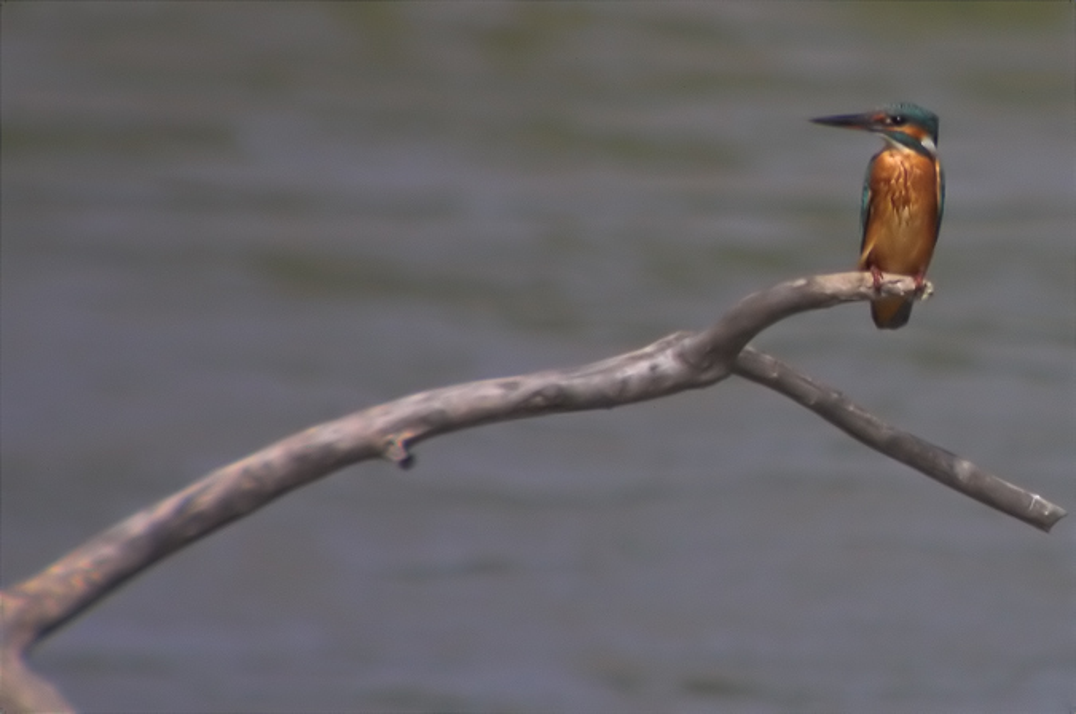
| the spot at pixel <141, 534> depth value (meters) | 0.823 |
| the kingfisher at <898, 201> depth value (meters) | 0.931 |
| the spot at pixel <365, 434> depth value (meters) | 0.831 |
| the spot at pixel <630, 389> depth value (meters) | 0.848 |
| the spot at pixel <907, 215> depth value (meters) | 0.929 |
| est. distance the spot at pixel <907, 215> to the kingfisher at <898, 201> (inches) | 0.4 |
